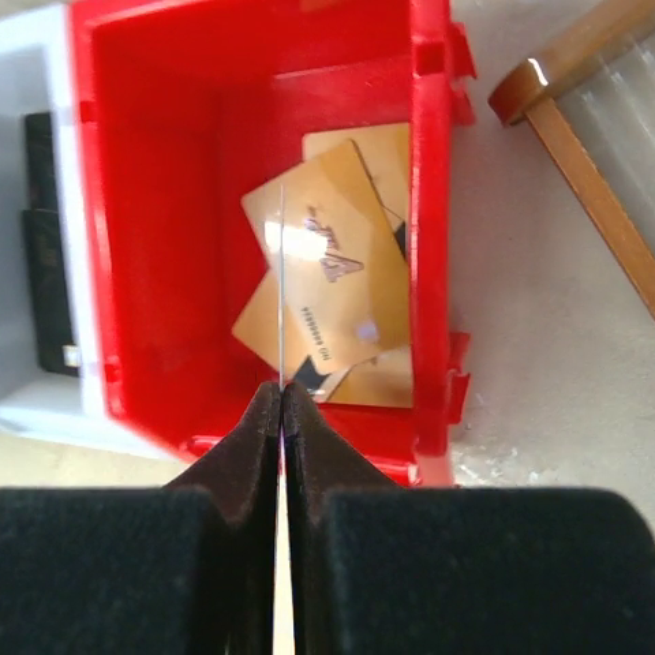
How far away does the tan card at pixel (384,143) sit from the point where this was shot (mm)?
206
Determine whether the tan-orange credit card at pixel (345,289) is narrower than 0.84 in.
no
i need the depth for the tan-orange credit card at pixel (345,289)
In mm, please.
222
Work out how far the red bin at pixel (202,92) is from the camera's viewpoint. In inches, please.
8.6
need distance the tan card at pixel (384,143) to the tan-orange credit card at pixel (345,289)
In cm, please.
5.9
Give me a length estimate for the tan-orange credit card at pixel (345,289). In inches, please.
3.3
